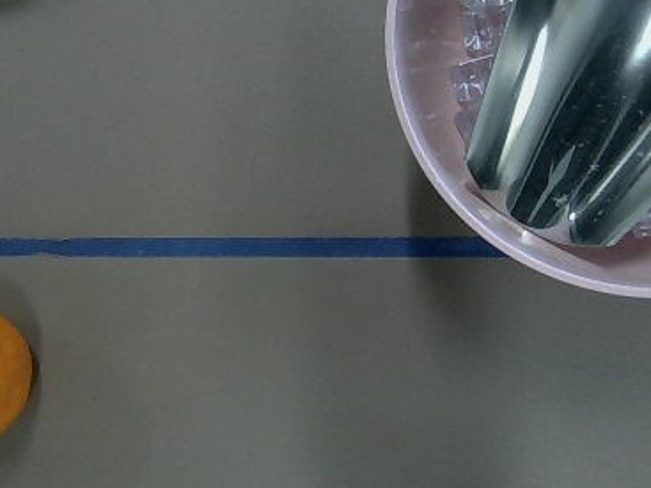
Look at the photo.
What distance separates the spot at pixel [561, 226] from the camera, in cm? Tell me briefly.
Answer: From where the picture was taken, the spot at pixel [561, 226] is about 32.9cm away.
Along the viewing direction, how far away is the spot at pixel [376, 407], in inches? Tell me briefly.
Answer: Along the camera's viewing axis, the spot at pixel [376, 407] is 16.1in out.
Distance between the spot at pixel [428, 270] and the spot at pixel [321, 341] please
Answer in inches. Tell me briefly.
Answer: The straight-line distance between the spot at pixel [428, 270] and the spot at pixel [321, 341] is 2.5in.
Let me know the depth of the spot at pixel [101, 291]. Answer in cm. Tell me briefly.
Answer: In this image, the depth of the spot at pixel [101, 291] is roughly 44.2cm.
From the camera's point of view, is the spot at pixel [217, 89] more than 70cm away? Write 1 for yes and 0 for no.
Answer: 0
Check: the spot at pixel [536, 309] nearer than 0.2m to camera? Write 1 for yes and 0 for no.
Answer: 0
